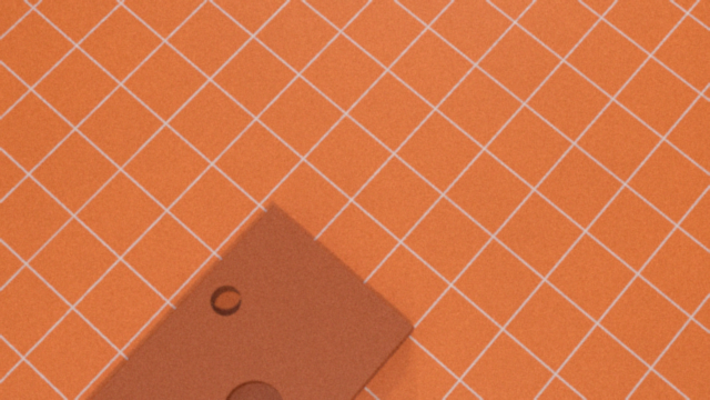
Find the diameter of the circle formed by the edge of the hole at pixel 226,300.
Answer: 1.0 cm
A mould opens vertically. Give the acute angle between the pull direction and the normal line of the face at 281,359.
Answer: 0 deg
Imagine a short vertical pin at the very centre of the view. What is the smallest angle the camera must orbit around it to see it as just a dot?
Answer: 16 deg
